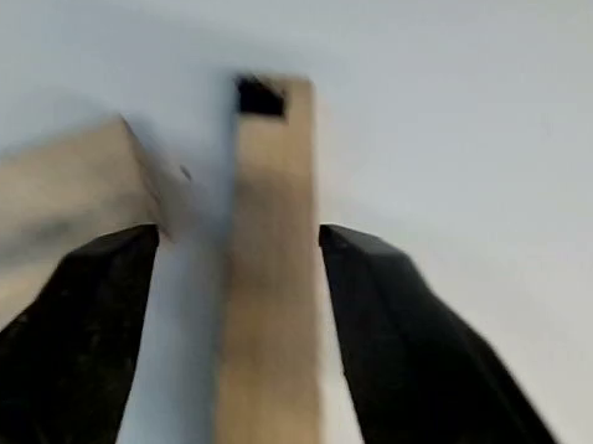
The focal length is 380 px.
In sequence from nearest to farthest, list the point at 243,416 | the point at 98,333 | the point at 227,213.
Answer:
the point at 98,333 < the point at 243,416 < the point at 227,213

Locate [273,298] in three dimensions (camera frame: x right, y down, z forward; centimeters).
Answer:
(-0.6, 2.1, 10.2)

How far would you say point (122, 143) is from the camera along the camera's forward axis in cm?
11.7

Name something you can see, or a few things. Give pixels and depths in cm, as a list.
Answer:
- short crossbar (267,304): 10.1 cm

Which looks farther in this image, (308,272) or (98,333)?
(308,272)

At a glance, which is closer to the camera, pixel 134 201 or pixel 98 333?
pixel 98 333

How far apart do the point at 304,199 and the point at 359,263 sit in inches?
1.73

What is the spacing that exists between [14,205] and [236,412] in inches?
3.43

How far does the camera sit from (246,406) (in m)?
0.09

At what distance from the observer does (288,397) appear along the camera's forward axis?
93 millimetres

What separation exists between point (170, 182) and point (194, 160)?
11 mm

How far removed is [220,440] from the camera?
8.6cm

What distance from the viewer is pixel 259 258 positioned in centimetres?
10.6

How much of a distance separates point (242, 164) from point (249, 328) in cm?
5.1

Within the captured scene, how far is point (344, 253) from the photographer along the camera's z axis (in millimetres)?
88

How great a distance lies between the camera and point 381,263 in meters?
0.07

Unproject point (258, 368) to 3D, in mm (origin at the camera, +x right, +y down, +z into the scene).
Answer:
(-10, 37, 94)

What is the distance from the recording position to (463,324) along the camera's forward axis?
0.07 m
